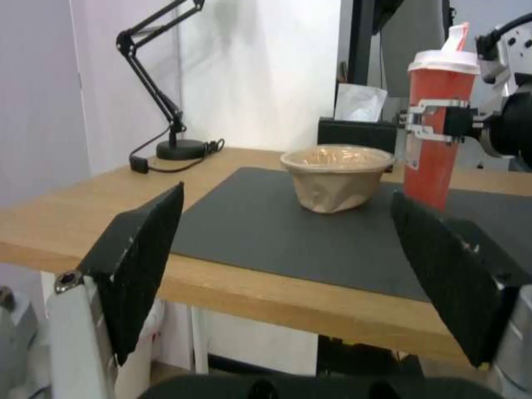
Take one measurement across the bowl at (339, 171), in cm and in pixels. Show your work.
Real size ≈ 12.1 cm
Edges: (333, 145), (349, 208)
Apparent size = √((349 − 333)² + (208 − 145)²) = 65 px
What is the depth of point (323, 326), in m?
0.27
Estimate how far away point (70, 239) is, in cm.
37.1
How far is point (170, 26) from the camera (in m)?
0.74
